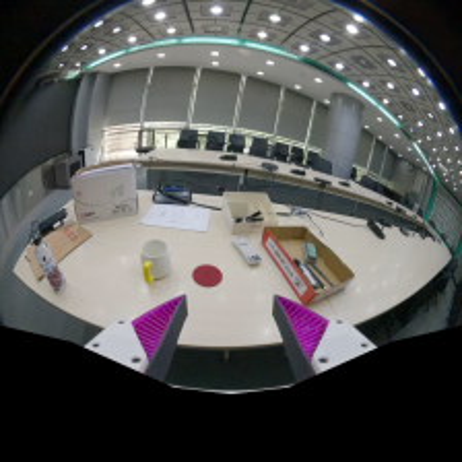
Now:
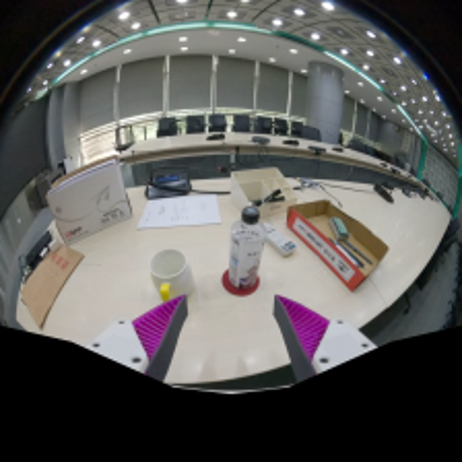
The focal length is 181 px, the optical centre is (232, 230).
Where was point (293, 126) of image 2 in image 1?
[309, 157]
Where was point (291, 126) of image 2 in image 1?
[307, 156]
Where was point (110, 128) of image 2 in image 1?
[134, 129]
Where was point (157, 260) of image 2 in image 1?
[148, 246]
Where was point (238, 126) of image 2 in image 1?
[254, 149]
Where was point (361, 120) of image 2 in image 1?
[377, 157]
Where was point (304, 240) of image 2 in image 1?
[271, 256]
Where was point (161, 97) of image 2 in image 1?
[187, 108]
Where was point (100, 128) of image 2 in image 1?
[124, 126]
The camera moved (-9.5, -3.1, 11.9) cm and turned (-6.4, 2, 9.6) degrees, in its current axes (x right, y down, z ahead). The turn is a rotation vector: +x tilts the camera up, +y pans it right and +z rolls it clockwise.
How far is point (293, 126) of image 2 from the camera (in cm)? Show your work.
Match in image 1: (309, 157)
Lens distortion: too large to triangulate
Depth ≈ 529.7 cm
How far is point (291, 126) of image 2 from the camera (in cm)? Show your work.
Match in image 1: (307, 156)
Lens distortion: too large to triangulate
Depth ≈ 530.3 cm
